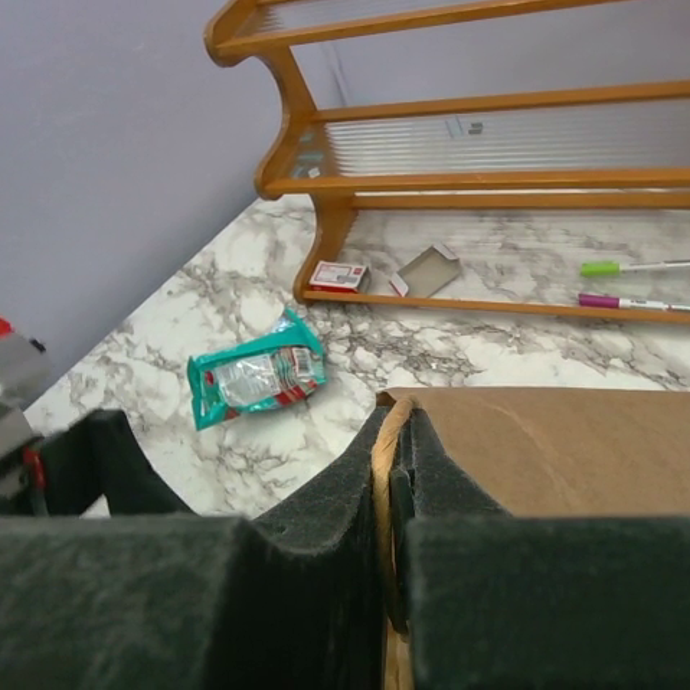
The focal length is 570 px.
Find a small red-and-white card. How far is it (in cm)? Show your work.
Pixel: (339, 274)
Endpoints: (313, 274), (369, 279)
Size in the image = √((369 − 313)² + (279 − 274)²) = 56 px
True size ≈ 7.2 cm
Depth = focal length × true size ÷ size in the image = 570 × 7.2 ÷ 56 = 73.3 cm
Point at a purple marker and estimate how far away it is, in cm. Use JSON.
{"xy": [648, 304], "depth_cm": 56.5}
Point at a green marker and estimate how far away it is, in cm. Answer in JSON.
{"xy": [651, 267], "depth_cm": 59.5}
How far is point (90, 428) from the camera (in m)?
0.31
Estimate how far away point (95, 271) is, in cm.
78.8
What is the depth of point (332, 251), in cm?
74.9
